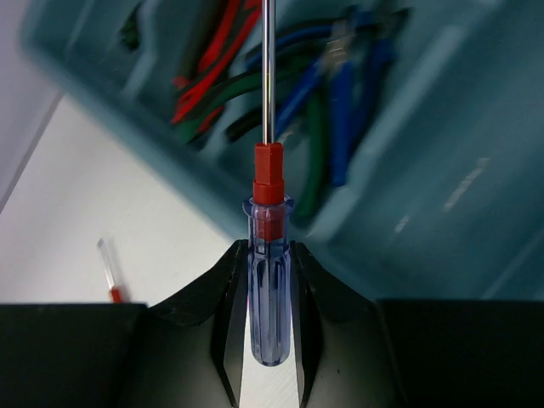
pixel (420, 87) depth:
8.1 in
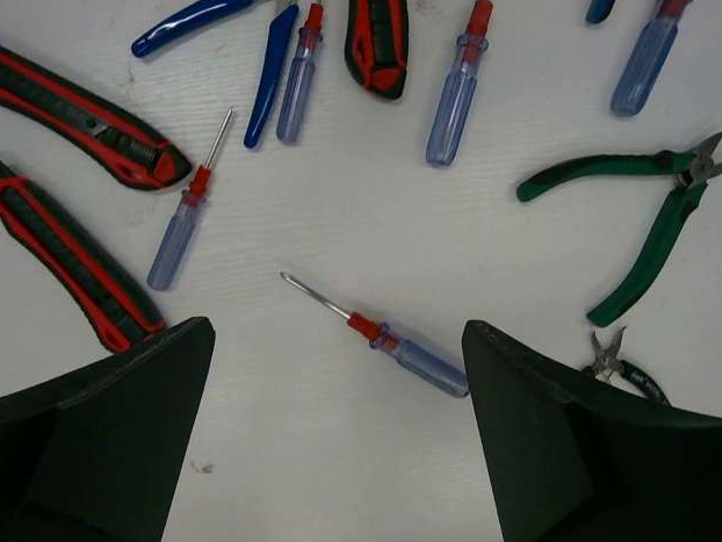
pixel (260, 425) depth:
12.9 in
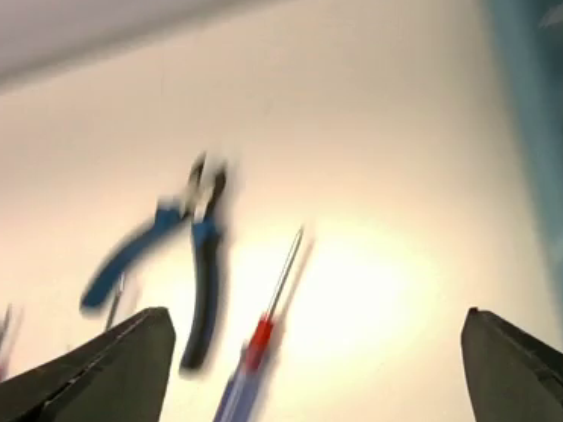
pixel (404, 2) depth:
16.8 in
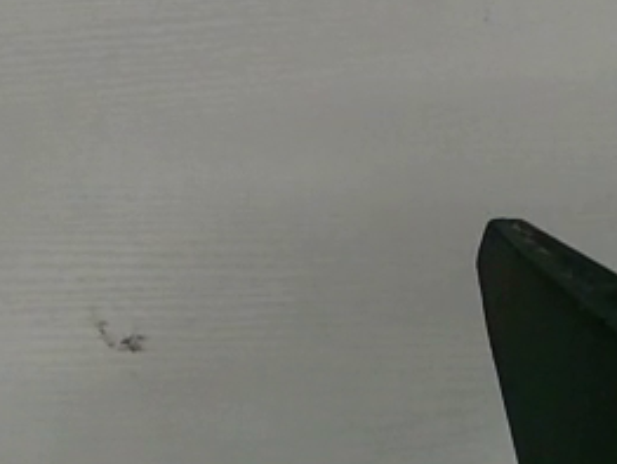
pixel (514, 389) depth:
5.4 in
